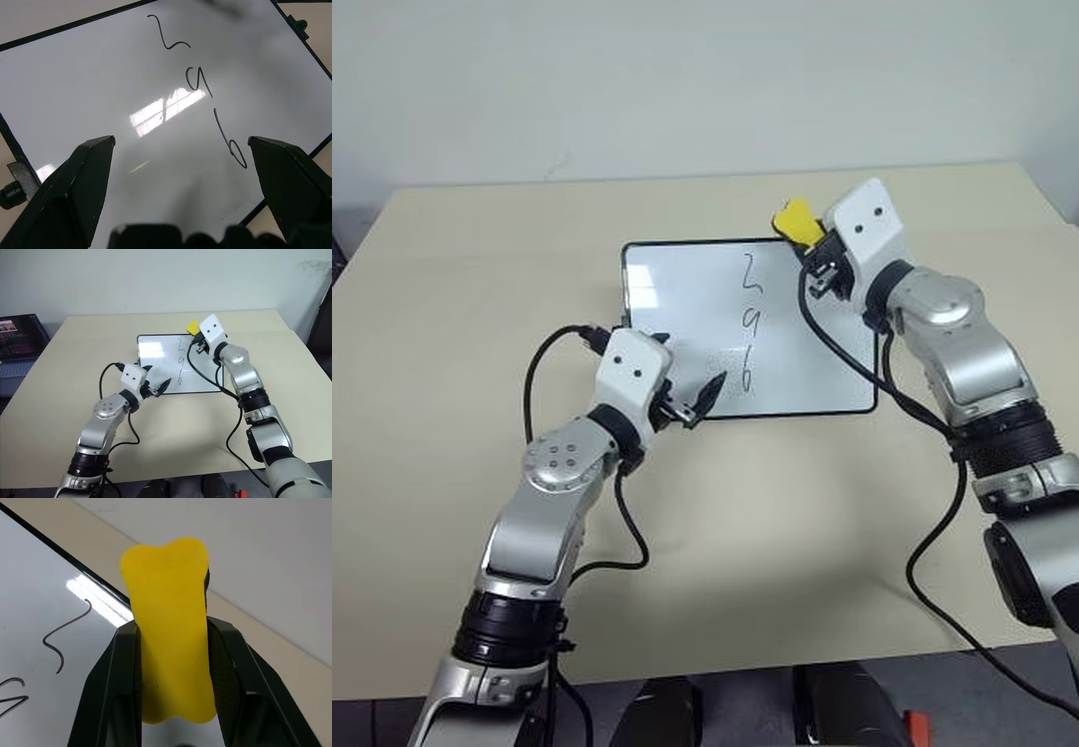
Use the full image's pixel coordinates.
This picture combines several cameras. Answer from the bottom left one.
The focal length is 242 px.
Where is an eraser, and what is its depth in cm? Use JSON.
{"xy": [170, 636], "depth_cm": 8.8}
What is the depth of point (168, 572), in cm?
9.0
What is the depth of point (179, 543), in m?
0.10
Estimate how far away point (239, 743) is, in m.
0.07
